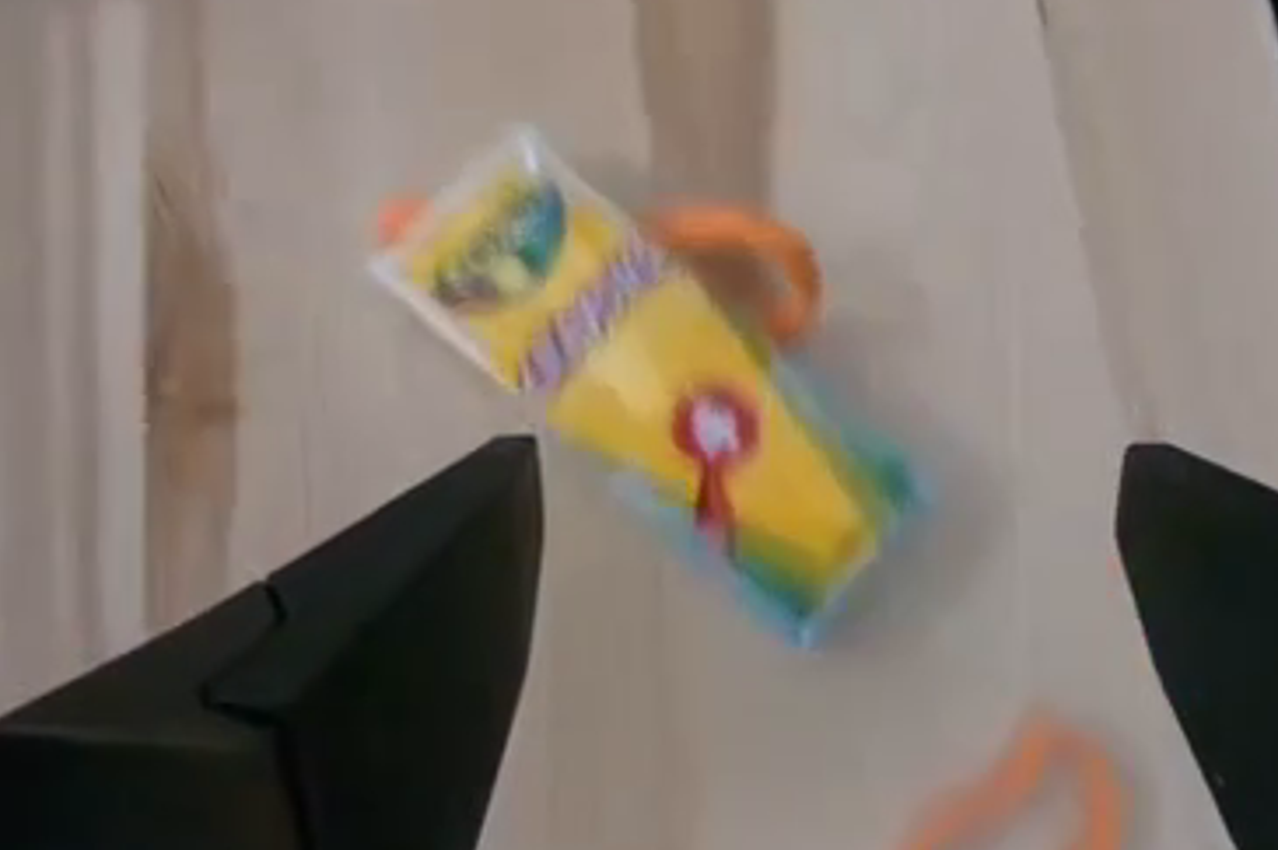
> Figure out the length of the yellow crayon pack.
a. 0.10 metres
b. 0.07 metres
a
> what depth is the yellow crayon pack at
a. 0.40 metres
b. 0.19 metres
b
> For a 0.084 metres opening, is the yellow crayon pack narrow enough?
a. Yes
b. No
a
